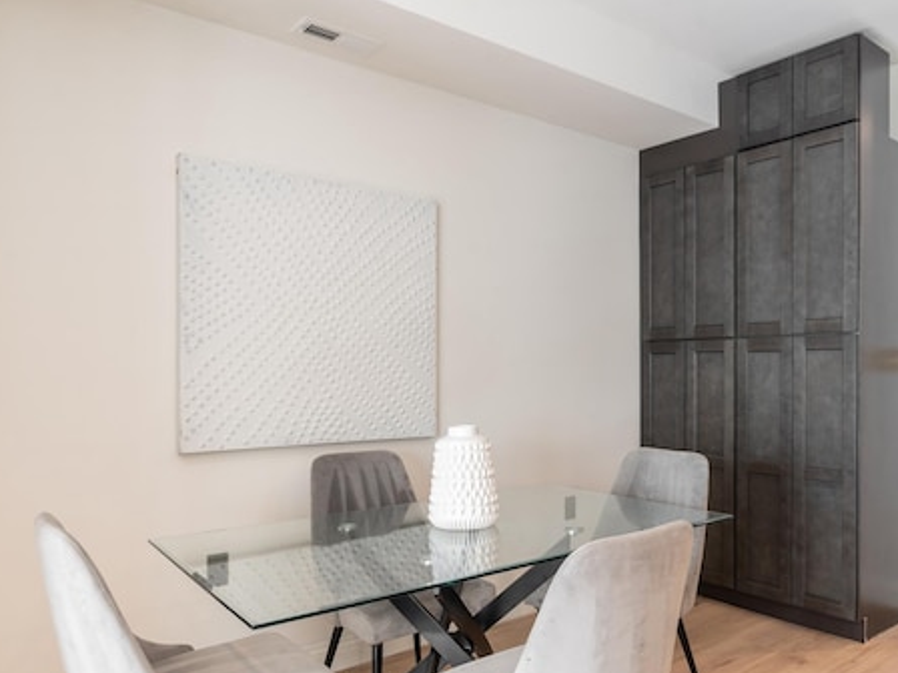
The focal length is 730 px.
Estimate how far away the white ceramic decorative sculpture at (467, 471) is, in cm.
216.8
